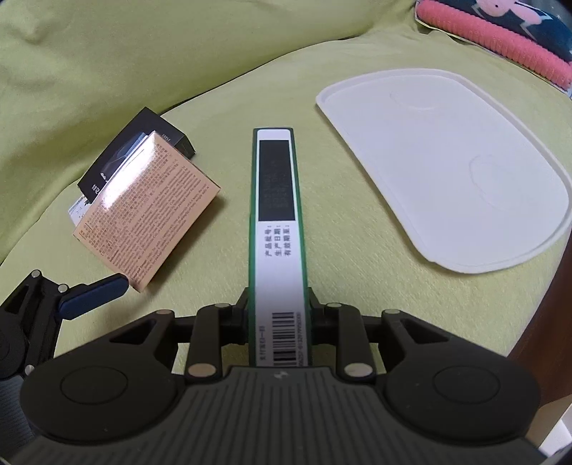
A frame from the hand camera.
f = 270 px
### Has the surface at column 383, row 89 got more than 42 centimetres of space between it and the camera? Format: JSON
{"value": false}

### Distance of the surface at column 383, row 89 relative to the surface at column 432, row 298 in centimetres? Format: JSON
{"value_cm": 26}

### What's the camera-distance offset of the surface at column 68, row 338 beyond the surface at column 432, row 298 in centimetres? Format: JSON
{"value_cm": 4}

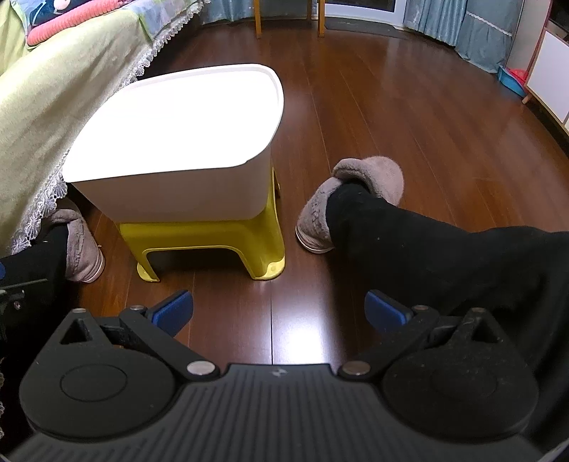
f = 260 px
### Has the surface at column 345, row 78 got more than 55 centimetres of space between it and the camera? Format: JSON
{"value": true}

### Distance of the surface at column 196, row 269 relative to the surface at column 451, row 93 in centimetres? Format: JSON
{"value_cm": 119}

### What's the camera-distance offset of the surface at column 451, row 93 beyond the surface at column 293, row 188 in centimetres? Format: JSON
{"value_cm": 29}

